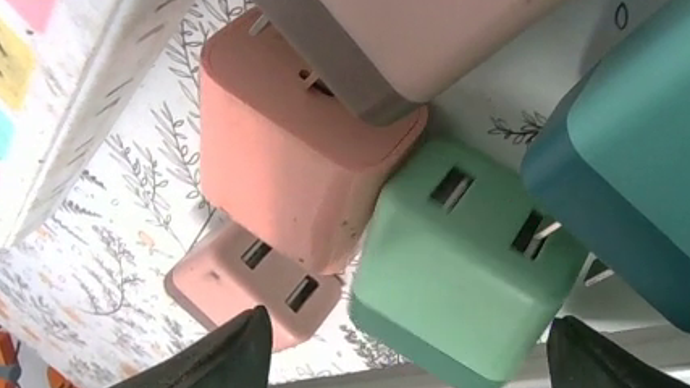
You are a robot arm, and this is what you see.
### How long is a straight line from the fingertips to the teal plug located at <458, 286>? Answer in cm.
around 3 cm

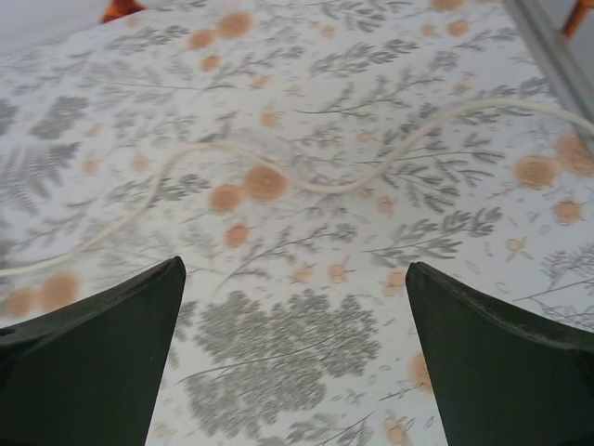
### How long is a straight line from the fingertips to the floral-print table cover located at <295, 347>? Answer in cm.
around 15 cm

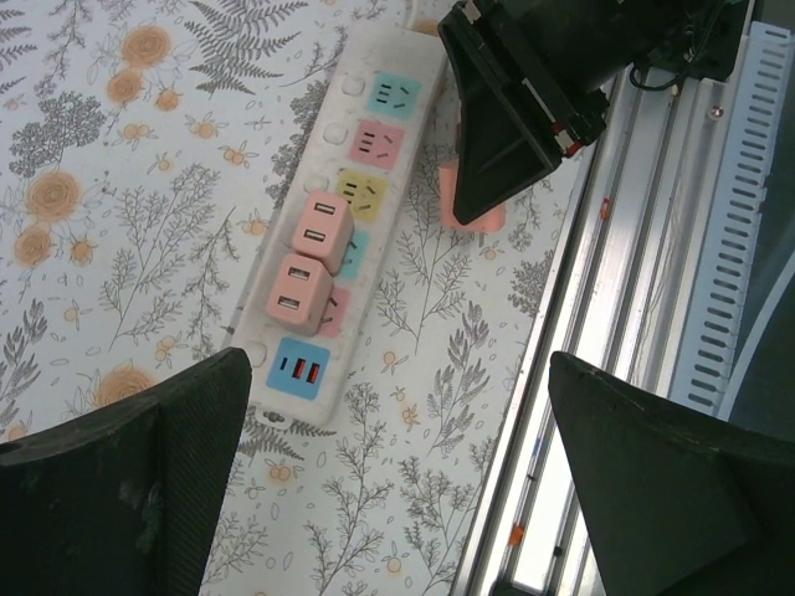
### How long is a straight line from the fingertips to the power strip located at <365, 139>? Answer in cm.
around 24 cm

